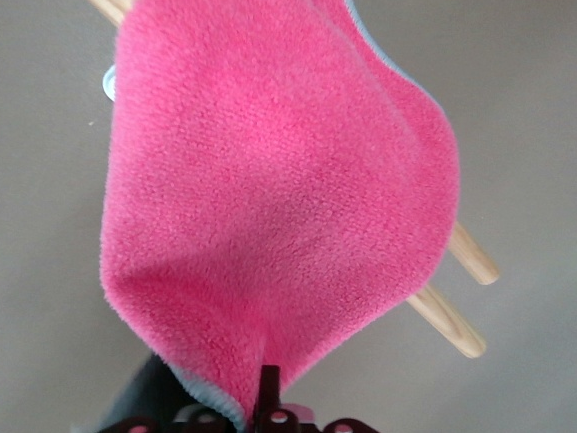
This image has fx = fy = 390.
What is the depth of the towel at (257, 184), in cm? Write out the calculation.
Physical span ≈ 14.5 cm
Edge pixels: (122, 25), (372, 320)
Span in pixels = √((372 - 122)² + (320 - 25)²) = 387 px
Distance from the camera = focal length × physical span / span in pixels = 390 × 14.5 / 387 = 14.6 cm
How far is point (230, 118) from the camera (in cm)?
14.0
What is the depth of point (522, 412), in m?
0.438
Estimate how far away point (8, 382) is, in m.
0.278
